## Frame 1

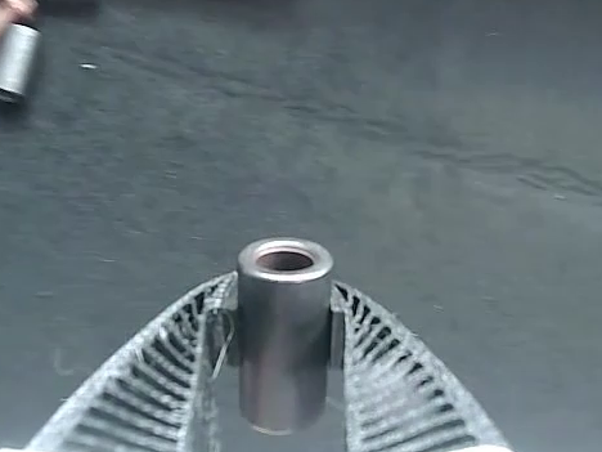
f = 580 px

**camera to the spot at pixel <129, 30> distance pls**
around 0.314 m

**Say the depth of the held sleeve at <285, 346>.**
around 0.122 m

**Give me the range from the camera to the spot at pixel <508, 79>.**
around 0.357 m

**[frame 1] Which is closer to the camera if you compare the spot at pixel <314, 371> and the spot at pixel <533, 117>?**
the spot at pixel <314, 371>

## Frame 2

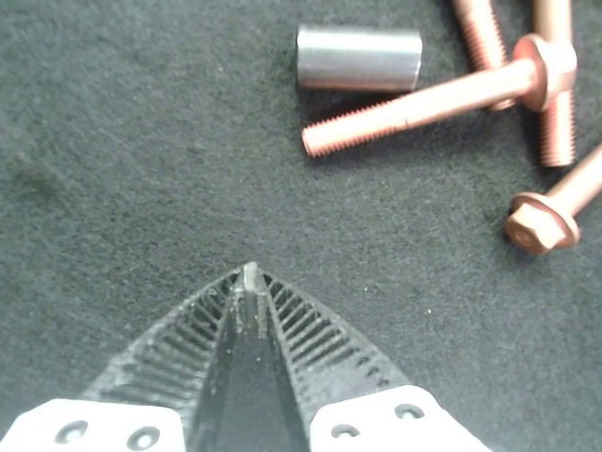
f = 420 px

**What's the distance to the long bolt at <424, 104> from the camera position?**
around 0.117 m

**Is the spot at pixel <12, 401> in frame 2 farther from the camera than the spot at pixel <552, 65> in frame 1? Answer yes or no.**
no

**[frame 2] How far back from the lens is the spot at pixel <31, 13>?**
around 0.122 m

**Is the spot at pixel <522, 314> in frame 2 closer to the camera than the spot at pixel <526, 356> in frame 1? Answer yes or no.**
yes

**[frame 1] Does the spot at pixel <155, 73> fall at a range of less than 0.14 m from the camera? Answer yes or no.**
no

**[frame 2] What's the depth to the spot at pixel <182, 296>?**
around 0.127 m

